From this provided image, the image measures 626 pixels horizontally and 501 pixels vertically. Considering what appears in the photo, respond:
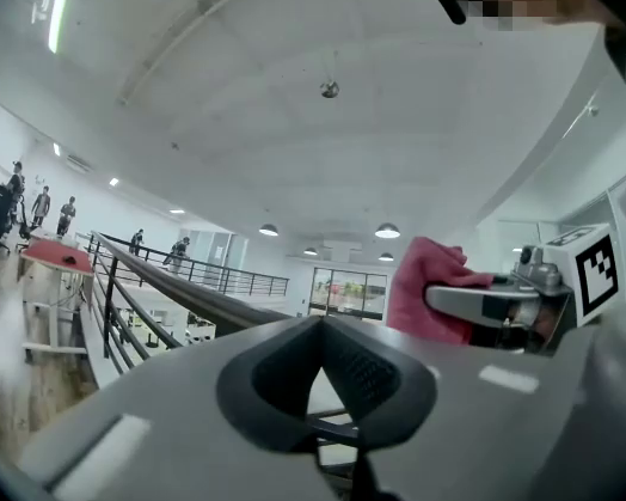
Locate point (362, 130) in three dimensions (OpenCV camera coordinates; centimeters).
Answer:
(79.1, -190.4, 245.4)

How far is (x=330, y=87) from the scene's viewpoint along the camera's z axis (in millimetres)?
1235

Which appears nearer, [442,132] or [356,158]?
[442,132]

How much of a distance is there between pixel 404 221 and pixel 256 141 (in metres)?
4.454

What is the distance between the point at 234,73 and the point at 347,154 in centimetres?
228.1

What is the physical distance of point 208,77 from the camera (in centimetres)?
167.0

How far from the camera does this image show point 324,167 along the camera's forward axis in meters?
3.529

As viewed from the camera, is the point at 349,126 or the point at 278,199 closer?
the point at 349,126

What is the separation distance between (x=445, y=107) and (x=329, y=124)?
5.744 feet

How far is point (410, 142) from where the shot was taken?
2.434 m

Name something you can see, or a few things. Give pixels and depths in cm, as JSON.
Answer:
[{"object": "handrail", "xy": [186, 292], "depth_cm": 45.8}, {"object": "cloth", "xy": [422, 283], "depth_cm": 15.8}]

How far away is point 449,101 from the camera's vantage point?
1.530 meters

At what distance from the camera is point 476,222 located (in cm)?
190.4

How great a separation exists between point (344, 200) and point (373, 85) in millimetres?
3009

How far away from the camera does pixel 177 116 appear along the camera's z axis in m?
2.336

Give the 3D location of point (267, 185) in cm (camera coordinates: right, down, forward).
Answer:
(-123.2, -169.5, 451.6)

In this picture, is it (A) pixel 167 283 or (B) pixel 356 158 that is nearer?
(A) pixel 167 283

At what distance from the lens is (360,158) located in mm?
3068
